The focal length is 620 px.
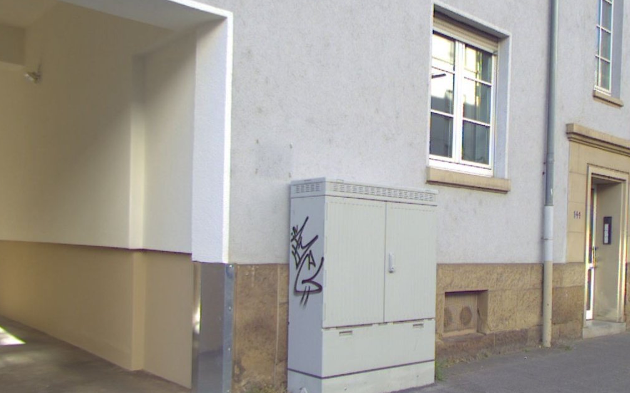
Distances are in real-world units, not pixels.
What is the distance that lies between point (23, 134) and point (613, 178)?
905 centimetres

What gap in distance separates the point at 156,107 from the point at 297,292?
2326 millimetres

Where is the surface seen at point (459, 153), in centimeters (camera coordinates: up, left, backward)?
(49, -173, -732)

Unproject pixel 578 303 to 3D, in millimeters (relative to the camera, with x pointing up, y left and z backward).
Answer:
(-1464, -3781, -8519)

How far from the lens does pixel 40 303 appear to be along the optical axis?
904 centimetres

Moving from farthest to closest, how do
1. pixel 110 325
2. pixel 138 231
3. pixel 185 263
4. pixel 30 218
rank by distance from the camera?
pixel 30 218 → pixel 110 325 → pixel 138 231 → pixel 185 263

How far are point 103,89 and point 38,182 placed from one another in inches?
99.7

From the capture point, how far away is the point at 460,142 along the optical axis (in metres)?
7.34

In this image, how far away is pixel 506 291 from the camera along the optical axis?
748 centimetres

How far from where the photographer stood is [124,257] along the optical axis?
6693mm

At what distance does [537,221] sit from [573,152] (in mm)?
1290

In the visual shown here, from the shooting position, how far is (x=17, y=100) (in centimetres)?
991

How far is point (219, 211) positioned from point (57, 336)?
4.17m

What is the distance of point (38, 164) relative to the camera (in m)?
8.97

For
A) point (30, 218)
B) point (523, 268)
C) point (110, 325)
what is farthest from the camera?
point (30, 218)

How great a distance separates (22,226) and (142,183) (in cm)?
400

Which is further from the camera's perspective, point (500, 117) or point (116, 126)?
point (500, 117)

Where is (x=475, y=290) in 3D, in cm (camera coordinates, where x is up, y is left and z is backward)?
(-109, -196, -737)

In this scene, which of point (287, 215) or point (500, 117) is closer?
point (287, 215)

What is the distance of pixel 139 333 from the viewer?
254 inches

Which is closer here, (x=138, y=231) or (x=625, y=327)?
(x=138, y=231)

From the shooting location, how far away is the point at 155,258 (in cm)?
640

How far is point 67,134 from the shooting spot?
8026mm
